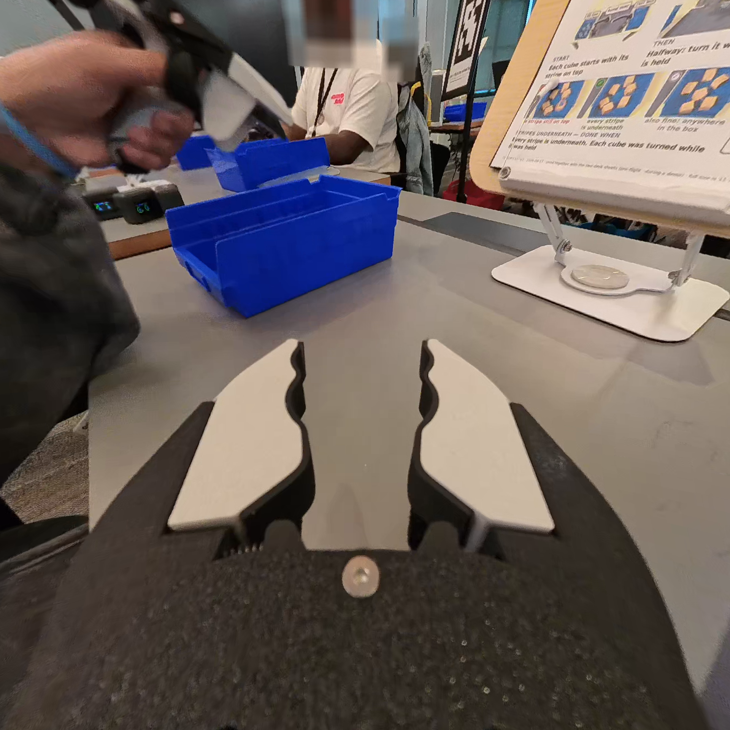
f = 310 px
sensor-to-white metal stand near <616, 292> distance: 36.5 cm
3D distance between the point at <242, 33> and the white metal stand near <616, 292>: 423.9 cm
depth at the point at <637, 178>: 26.0 cm
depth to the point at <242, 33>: 290.7 cm
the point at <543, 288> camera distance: 39.5 cm
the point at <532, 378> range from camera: 28.2 cm
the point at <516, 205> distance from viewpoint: 300.2 cm
